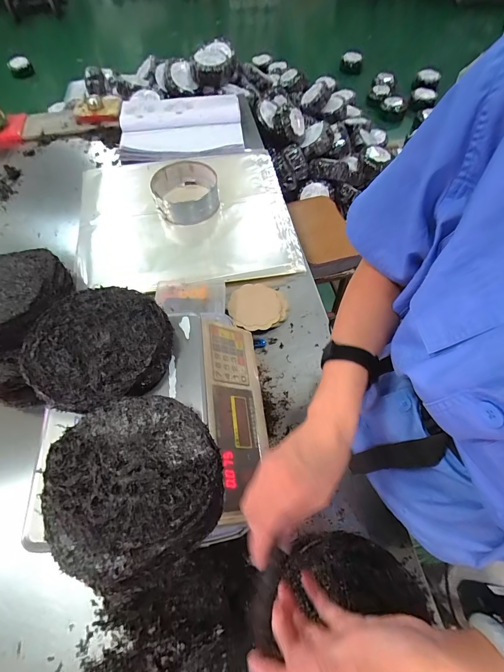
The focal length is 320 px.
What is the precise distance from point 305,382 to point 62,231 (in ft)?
3.38

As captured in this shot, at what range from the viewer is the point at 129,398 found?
441 millimetres

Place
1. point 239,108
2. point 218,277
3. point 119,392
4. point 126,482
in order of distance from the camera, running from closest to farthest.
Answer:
point 126,482, point 119,392, point 218,277, point 239,108

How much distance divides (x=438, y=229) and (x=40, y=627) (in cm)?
86.5

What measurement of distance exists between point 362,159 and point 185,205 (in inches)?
51.78

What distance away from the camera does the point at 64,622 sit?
57.9cm

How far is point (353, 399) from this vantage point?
0.34 m

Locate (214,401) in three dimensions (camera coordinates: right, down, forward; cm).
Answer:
(-6.0, 10.5, 52.0)

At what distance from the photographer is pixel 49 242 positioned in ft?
3.84

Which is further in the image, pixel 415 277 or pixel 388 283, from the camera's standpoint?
pixel 388 283

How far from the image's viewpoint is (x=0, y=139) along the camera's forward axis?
4.395 feet

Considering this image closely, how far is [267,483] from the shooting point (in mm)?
301

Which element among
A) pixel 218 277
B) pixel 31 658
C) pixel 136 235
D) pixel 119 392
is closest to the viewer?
pixel 119 392

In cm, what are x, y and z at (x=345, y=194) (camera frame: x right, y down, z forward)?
(54.1, -81.6, 187.0)

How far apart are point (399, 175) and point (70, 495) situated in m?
0.48

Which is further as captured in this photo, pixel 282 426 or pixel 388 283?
pixel 282 426

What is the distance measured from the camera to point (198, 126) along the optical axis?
1.34 meters

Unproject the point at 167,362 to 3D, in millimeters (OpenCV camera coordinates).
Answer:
(-129, 40, 497)

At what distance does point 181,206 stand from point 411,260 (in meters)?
0.85

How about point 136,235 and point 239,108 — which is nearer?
point 136,235

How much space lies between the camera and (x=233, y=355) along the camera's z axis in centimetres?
58.6

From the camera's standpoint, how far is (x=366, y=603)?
1.567 feet

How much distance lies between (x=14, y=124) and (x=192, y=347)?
57.85 inches
